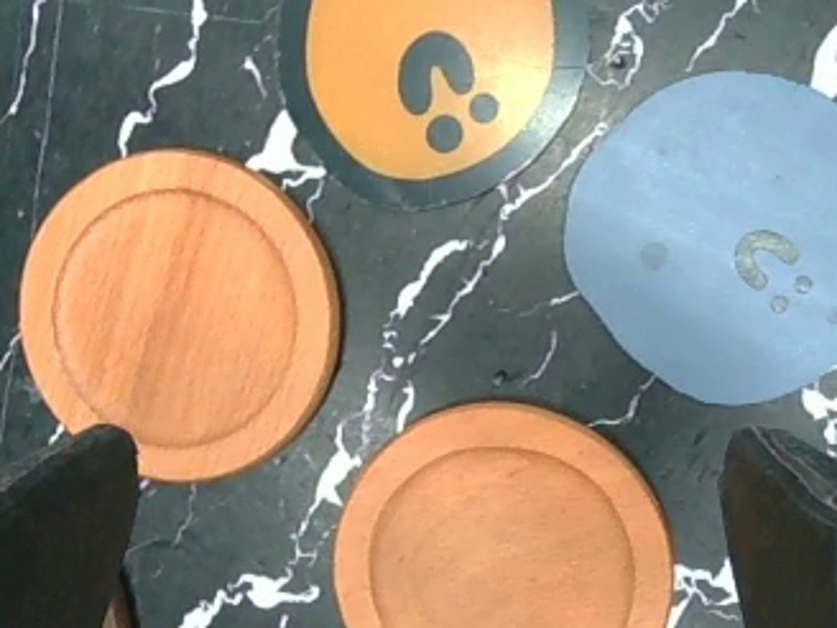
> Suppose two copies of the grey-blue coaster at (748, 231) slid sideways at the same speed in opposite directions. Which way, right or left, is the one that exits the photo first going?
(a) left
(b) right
(b)
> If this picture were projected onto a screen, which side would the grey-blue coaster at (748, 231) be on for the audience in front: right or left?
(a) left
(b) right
(b)
